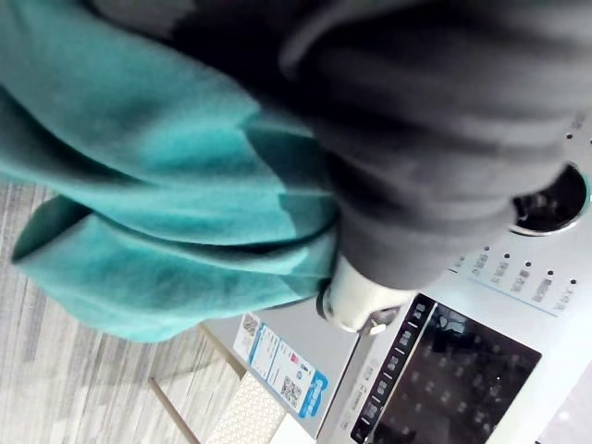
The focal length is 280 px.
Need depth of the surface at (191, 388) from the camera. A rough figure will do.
It's about 1.13 meters away.
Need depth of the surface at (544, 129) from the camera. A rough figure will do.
It's about 0.06 meters away.
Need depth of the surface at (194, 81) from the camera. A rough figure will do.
It's about 0.07 meters away.
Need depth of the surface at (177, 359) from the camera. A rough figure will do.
It's about 1.02 meters away.
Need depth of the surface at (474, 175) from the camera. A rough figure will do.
It's about 0.06 meters away.
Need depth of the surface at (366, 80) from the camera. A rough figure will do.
It's about 0.07 meters away.
